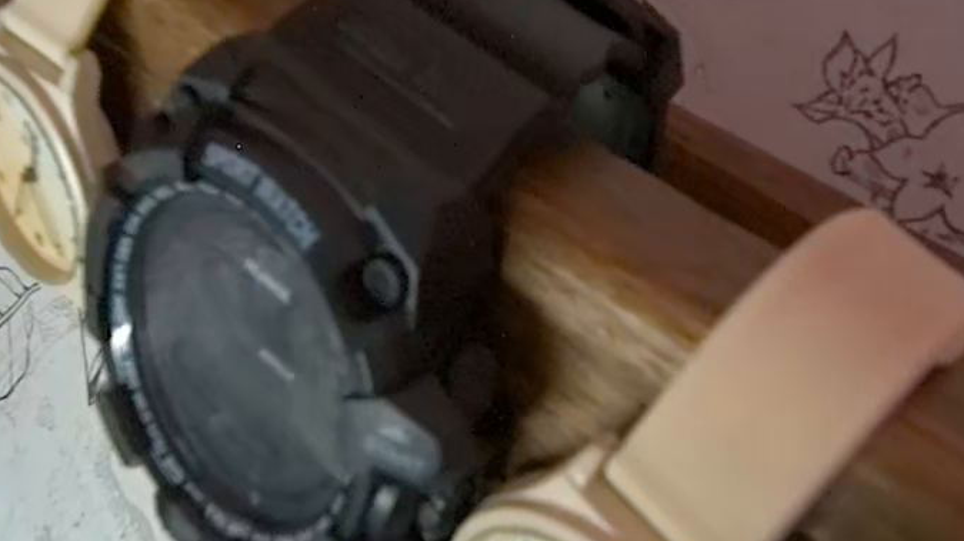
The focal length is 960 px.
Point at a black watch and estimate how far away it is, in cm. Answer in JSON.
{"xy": [297, 237], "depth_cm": 8.7}
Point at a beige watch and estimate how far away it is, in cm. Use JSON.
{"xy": [40, 147], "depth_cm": 12.5}
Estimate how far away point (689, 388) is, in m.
0.081
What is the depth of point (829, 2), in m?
0.163
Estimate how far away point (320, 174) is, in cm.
8.8
